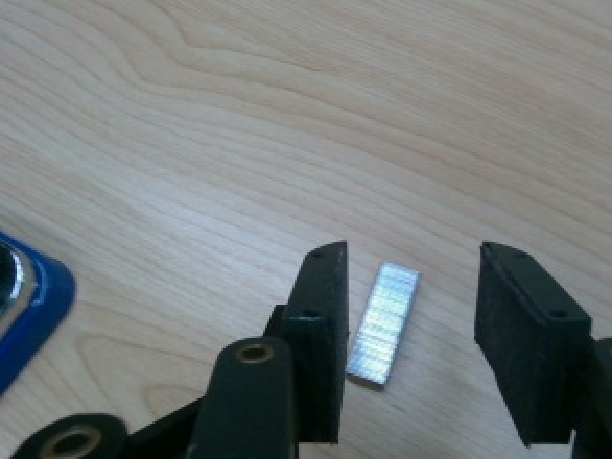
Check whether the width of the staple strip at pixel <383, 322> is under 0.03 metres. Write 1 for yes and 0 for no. 1
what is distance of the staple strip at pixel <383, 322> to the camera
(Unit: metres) Looks like 0.132 metres.
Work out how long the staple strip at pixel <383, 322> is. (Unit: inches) Roughly 1.4 inches at its longest.
